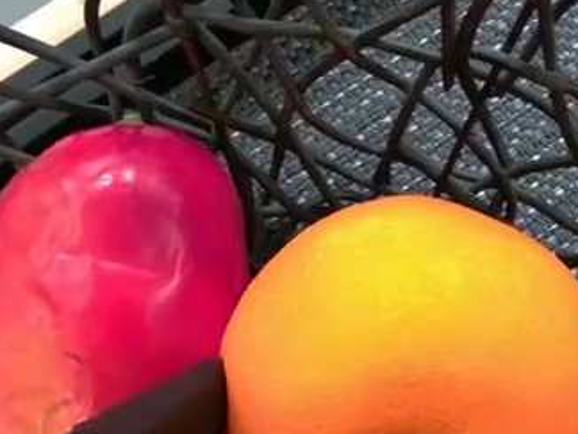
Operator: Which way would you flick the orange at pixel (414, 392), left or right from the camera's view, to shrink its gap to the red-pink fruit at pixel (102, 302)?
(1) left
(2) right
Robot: 1
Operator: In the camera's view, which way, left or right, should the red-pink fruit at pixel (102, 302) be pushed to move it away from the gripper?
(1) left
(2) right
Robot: 1
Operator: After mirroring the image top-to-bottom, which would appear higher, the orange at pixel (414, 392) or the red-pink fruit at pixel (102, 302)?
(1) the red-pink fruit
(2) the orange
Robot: 2
